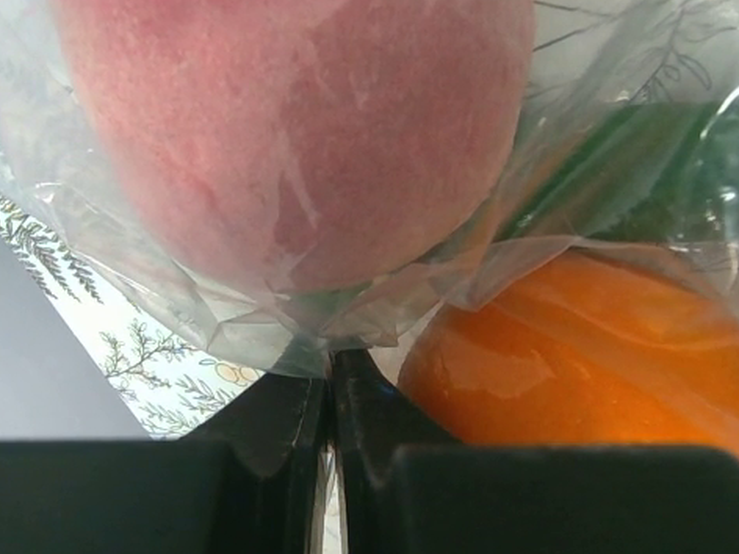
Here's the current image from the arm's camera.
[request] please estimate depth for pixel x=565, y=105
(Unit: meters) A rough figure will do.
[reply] 0.13 meters.
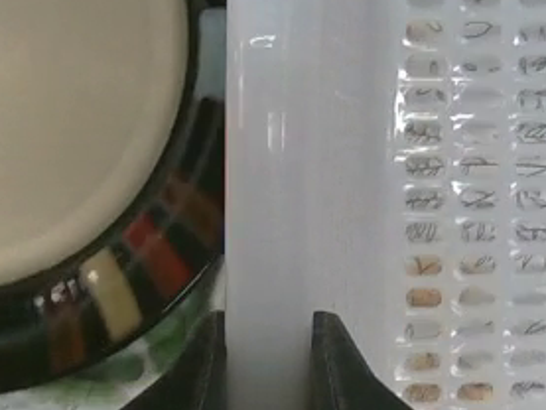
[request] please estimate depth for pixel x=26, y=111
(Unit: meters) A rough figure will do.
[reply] 0.24 meters.
